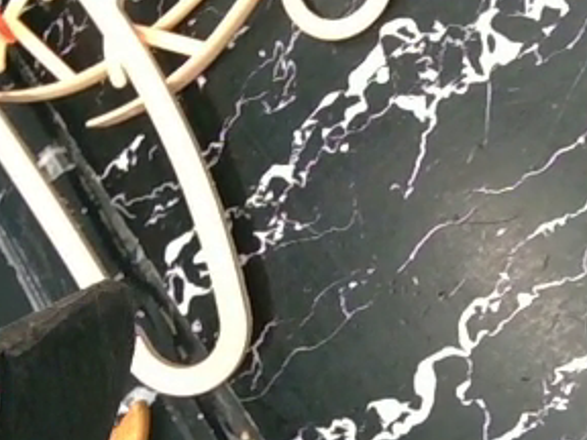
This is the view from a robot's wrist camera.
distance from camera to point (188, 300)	485 mm.
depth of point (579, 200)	367 mm.
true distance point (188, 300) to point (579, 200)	236 mm.
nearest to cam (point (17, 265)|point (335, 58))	Point (335, 58).
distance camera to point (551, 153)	372 mm.
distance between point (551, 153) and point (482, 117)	39 mm.
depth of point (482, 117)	388 mm.
